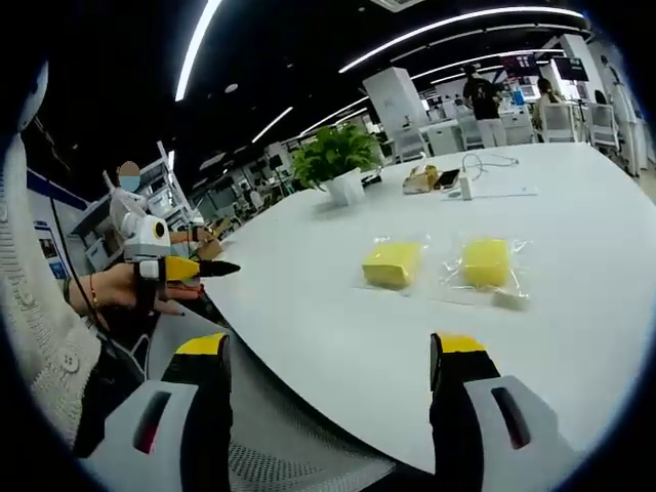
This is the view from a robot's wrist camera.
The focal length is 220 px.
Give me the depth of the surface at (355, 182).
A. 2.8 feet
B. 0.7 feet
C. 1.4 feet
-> A. 2.8 feet
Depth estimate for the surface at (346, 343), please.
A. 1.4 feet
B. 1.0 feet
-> B. 1.0 feet
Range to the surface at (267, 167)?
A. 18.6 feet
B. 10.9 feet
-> A. 18.6 feet
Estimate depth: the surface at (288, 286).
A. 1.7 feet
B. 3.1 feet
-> A. 1.7 feet
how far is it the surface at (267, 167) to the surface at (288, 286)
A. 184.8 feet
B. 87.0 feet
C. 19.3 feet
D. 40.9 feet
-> C. 19.3 feet
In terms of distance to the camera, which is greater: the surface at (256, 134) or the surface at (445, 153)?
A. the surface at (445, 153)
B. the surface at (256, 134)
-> B. the surface at (256, 134)
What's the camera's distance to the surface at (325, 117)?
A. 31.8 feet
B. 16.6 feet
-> B. 16.6 feet
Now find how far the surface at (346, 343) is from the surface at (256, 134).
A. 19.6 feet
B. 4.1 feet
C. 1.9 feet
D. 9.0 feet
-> A. 19.6 feet
